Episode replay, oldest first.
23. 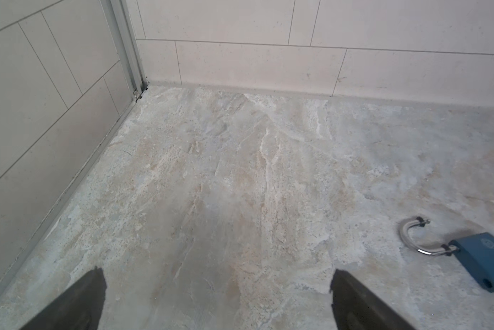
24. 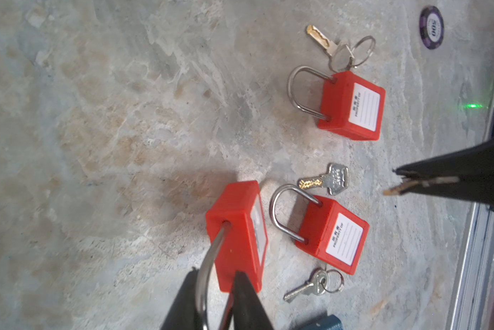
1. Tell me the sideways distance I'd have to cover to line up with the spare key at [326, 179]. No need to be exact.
0.09 m to the right
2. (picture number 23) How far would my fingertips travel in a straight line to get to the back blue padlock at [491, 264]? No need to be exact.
0.29 m
